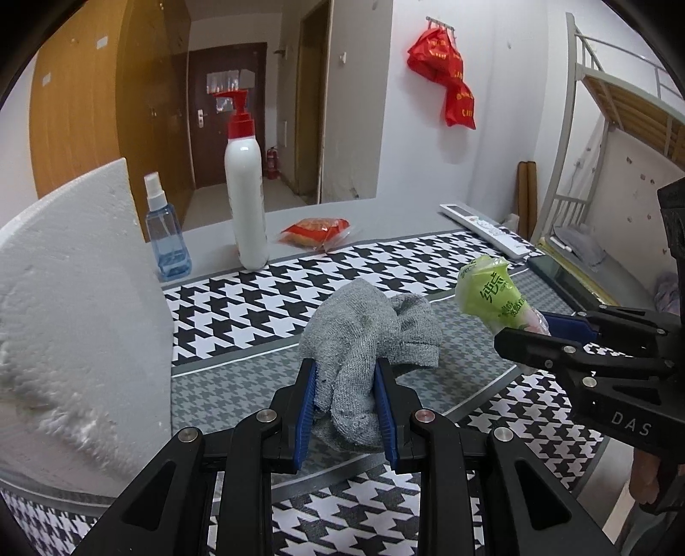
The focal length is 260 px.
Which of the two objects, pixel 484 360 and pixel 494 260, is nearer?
pixel 494 260

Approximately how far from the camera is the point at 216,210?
2.33m

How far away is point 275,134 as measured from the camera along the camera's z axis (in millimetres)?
2997

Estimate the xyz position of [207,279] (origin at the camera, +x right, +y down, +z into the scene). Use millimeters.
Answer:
(-155, -20, 269)

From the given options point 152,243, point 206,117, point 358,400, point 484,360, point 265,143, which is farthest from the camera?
point 265,143

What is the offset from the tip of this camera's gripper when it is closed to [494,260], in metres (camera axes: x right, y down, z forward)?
(0.090, -0.057, 0.009)

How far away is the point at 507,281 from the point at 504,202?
7.184 ft

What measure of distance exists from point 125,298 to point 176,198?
239.2cm

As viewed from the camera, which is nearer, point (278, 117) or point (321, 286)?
point (321, 286)

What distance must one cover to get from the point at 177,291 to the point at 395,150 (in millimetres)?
1272

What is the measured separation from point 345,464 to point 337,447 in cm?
4.2

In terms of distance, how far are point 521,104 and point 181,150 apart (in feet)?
10.42

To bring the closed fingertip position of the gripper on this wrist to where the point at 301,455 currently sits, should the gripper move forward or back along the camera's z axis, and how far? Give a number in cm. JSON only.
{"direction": "back", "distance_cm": 6.0}

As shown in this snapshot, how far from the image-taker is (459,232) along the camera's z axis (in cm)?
40.1

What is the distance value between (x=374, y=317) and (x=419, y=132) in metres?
1.41

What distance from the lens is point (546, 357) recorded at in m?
0.10

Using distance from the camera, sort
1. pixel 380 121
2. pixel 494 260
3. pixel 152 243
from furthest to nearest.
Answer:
pixel 380 121
pixel 152 243
pixel 494 260

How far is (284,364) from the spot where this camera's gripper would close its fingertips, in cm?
7.9

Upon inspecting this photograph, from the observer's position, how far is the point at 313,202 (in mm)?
2404

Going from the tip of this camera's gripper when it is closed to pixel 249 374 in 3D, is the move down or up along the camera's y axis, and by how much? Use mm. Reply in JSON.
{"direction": "down", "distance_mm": 23}

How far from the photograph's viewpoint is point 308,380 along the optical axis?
99 millimetres

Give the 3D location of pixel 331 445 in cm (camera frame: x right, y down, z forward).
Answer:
(-0.6, 6.9, 10.9)

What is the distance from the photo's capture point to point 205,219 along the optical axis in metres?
2.15

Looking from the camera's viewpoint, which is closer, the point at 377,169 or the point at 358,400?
the point at 358,400

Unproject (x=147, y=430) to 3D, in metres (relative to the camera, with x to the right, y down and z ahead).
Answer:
(-0.111, 0.075, 0.103)

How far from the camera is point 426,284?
0.919 ft

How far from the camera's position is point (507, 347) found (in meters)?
0.12
